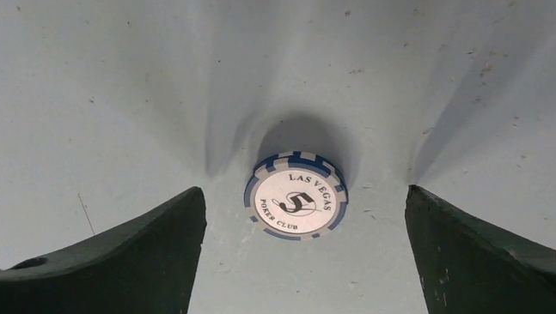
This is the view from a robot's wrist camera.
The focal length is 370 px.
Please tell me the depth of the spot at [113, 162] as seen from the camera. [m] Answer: 0.16 meters
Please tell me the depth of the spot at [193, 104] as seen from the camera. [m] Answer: 0.14 meters
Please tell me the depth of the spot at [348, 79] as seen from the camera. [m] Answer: 0.13 meters
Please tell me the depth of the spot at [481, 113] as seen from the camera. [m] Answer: 0.13 meters
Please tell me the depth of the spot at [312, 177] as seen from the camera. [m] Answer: 0.14 meters
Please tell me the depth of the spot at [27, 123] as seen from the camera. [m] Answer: 0.15 meters
